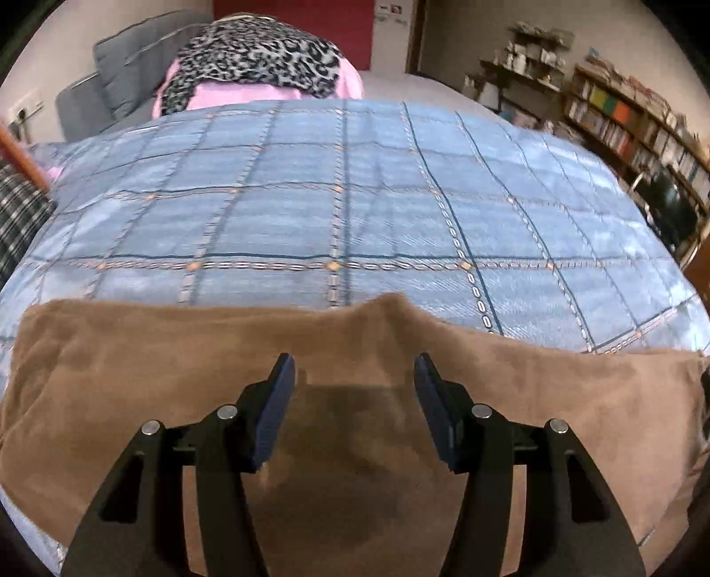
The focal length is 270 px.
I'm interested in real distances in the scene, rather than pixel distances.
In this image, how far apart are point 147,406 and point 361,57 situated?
11.660 ft

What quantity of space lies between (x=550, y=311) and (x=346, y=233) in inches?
8.87

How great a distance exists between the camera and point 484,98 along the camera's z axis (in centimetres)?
243.3

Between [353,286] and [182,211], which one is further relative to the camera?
[182,211]

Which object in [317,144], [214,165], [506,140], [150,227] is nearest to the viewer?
[150,227]

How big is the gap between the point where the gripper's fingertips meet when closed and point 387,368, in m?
0.03

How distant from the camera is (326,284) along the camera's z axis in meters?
0.22

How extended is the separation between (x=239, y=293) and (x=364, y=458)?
0.16 metres

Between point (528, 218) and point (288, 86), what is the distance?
80.2 cm

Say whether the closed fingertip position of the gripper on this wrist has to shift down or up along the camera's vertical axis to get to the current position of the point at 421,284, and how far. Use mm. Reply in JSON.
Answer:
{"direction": "up", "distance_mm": 41}

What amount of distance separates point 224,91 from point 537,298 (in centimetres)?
97.2

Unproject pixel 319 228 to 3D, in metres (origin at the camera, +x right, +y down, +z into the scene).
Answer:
(-0.032, -0.062, 0.264)

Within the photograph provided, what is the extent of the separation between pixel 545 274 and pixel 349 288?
0.751 feet

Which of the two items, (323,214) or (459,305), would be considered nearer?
(459,305)

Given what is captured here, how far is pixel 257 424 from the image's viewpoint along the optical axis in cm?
7.0

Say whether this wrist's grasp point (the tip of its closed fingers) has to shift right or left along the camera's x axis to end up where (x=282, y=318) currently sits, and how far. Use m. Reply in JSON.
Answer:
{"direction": "left", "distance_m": 0.045}

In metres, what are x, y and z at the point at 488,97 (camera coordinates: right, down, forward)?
(1.681, -2.394, 2.413)

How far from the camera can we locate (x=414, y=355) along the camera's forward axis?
6.01 inches

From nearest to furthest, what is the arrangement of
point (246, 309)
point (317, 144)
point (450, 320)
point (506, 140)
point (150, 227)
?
point (246, 309) → point (450, 320) → point (150, 227) → point (317, 144) → point (506, 140)

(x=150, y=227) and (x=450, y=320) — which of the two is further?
(x=150, y=227)

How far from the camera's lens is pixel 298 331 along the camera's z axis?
6.60 inches

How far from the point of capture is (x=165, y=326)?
15.9 cm

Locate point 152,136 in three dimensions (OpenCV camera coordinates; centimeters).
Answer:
(-40.1, -31.1, 37.2)

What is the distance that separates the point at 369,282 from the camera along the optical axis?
9.00 inches

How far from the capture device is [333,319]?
0.557 feet

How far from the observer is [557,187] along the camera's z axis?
1.334 ft

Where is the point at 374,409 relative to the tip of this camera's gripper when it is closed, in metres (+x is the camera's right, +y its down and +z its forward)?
(0.013, 0.029, 0.008)
